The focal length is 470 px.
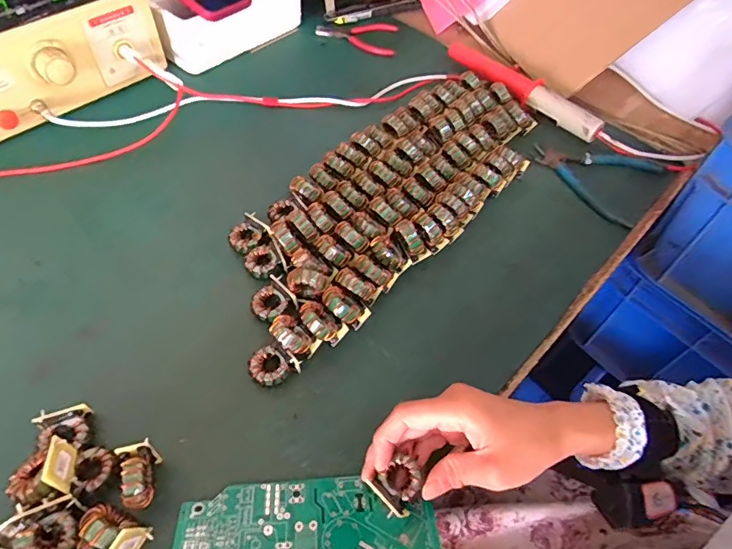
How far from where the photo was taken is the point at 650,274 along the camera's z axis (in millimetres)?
565

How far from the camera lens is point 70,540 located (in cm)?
29.8

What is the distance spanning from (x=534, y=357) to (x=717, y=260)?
0.813 feet

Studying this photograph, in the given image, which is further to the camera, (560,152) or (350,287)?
(560,152)

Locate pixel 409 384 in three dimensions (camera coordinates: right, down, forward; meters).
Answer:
(0.037, 0.095, 0.408)

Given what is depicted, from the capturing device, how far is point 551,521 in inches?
18.96

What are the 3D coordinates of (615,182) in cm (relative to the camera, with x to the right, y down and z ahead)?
(29.4, -10.8, 55.9)

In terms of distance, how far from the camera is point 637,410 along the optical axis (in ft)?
1.115

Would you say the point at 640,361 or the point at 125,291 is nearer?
the point at 125,291

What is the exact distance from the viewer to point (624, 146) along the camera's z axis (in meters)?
0.586

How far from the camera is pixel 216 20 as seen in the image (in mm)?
606

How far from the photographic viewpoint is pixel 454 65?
0.678 metres

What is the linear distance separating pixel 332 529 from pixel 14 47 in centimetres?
56.0

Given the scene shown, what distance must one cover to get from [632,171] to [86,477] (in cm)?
63.6

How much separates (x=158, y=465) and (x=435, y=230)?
1.025ft

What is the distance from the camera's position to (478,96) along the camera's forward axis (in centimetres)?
59.2

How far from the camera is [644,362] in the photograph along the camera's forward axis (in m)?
0.639

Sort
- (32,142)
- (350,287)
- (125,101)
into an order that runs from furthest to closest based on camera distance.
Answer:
(125,101), (32,142), (350,287)

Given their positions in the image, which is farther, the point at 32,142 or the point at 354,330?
the point at 32,142

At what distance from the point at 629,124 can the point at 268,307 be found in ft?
1.751

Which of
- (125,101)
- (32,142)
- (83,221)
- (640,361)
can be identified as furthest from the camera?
(640,361)

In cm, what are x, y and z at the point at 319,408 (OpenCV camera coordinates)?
(-3.8, 11.0, 38.9)

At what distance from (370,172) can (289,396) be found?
0.256 metres
